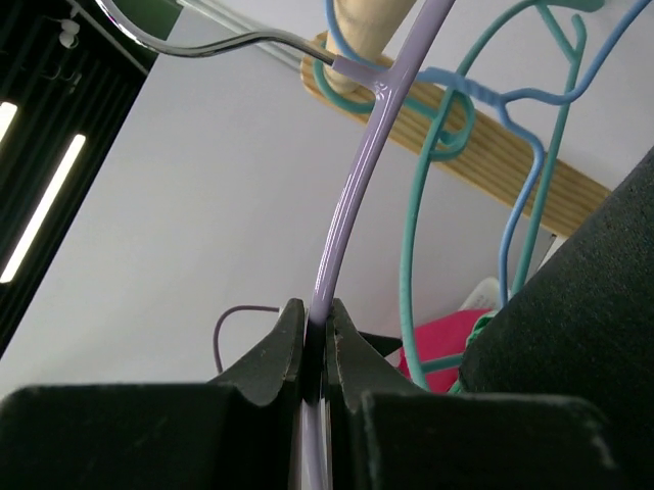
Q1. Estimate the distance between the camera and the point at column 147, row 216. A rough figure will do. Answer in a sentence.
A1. That's 34 in.

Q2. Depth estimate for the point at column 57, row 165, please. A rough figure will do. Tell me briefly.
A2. Looks like 106 in.

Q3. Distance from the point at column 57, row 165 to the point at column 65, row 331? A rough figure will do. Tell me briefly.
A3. ~92 in

